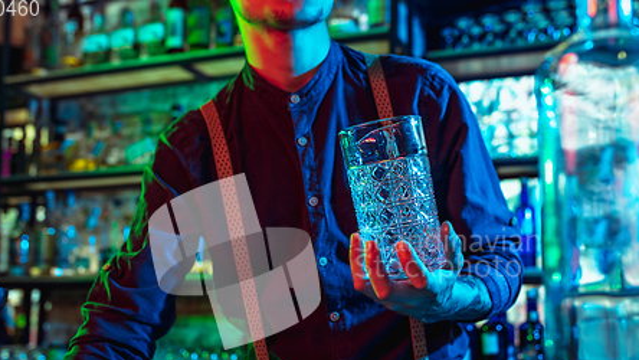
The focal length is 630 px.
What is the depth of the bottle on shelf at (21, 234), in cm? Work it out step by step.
Endpoints: (24, 202), (20, 275)
True size: about 34.9 cm
Apparent size = sqrt((24 - 20)^2 + (275 - 202)^2) = 73 px
Distance from the camera = focal length * true size / apparent size = 630 * 34.9 / 73 = 301.2 cm
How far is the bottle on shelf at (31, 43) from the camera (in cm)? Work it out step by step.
Endpoints: (35, 16), (30, 70)
True size: about 27.7 cm
Apparent size = sqrt((35 - 30)^2 + (70 - 16)^2) = 54 px
Distance from the camera = focal length * true size / apparent size = 630 * 27.7 / 54 = 323.2 cm
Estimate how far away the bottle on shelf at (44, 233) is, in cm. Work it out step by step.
Endpoints: (49, 190), (41, 275)
True size: about 39.6 cm
Apparent size = sqrt((49 - 41)^2 + (275 - 190)^2) = 85 px
Distance from the camera = focal length * true size / apparent size = 630 * 39.6 / 85 = 293.5 cm
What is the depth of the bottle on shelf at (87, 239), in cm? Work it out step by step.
Endpoints: (86, 206), (84, 274)
True size: about 31.6 cm
Apparent size = sqrt((86 - 84)^2 + (274 - 206)^2) = 68 px
Distance from the camera = focal length * true size / apparent size = 630 * 31.6 / 68 = 292.8 cm
